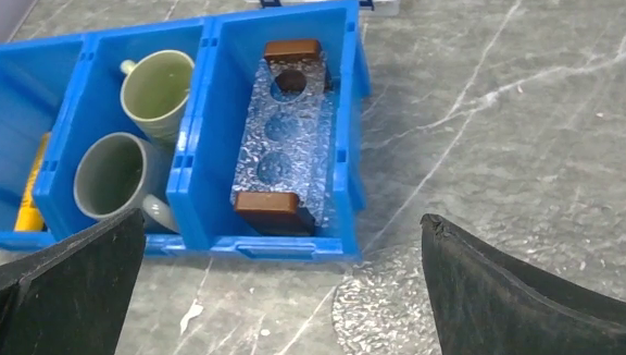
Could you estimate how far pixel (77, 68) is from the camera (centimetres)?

About 51.0 cm.

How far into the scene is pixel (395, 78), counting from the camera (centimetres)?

About 53.9 cm.

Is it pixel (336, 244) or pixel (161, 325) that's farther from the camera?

Pixel (161, 325).

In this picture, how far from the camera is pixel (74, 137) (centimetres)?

About 48.1 cm.

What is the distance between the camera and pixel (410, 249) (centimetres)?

About 45.8 cm.

